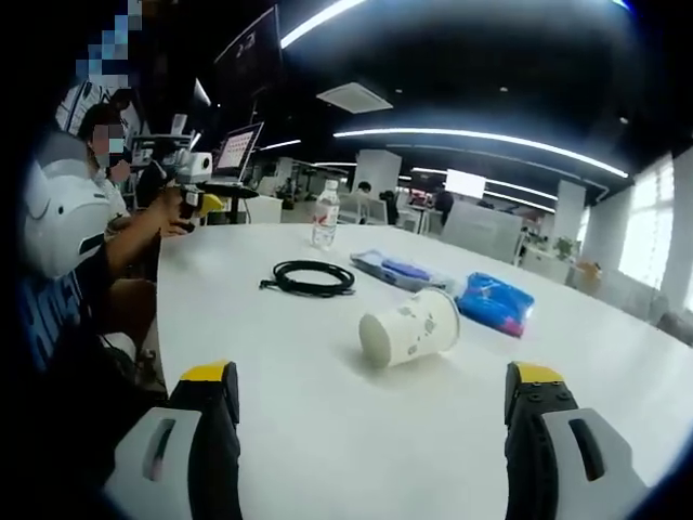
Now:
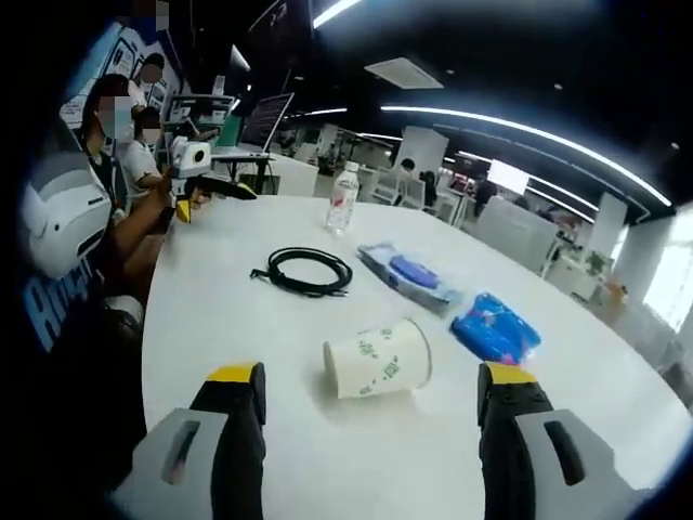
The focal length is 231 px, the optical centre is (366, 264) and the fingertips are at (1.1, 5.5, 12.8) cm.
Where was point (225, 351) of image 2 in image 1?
[255, 344]
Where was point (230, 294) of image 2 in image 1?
[243, 302]
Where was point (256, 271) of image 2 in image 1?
[264, 282]
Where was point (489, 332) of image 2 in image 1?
[488, 302]
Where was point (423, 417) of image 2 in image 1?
[455, 374]
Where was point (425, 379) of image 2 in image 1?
[455, 336]
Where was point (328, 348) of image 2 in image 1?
[369, 320]
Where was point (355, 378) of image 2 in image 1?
[402, 338]
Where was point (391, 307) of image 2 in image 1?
[395, 298]
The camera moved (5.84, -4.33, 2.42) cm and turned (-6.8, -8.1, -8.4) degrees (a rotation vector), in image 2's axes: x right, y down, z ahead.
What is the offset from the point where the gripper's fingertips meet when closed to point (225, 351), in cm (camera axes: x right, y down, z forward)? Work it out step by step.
Same point in image 1: (255, 344)
Lens distortion: too large to triangulate
Depth by eye ~ 18.8 cm
Right of the camera ~ -14.2 cm
Down from the camera ~ 8.7 cm
From the fingertips = (right, down, depth) - fingertips = (-14.2, 8.7, 18.8) - (1.1, 5.5, 12.8) = (-15.3, 3.2, 6.0) cm
Would closing now pinch that exact spot? no
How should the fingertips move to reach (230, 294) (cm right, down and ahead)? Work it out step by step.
Same point in image 1: (243, 302)
Lens distortion: too large to triangulate
Depth by eye ~ 26.4 cm
Right of the camera ~ -18.0 cm
Down from the camera ~ 3.9 cm
From the fingertips = (right, down, depth) - fingertips = (-18.0, 3.9, 26.4) - (1.1, 5.5, 12.8) = (-19.1, -1.6, 13.6) cm
Would closing now pinch that exact spot? no
